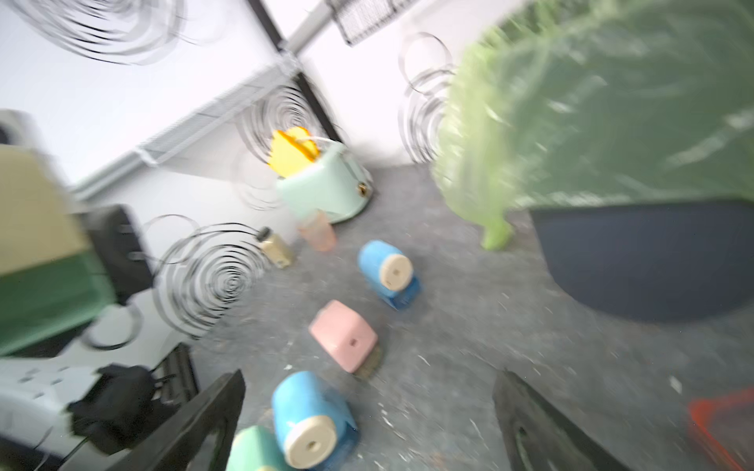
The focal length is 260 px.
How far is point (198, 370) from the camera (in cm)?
55.9
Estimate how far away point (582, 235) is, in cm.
20.8
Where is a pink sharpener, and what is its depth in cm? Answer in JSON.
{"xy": [341, 331], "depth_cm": 30.7}
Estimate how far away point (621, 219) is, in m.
0.179
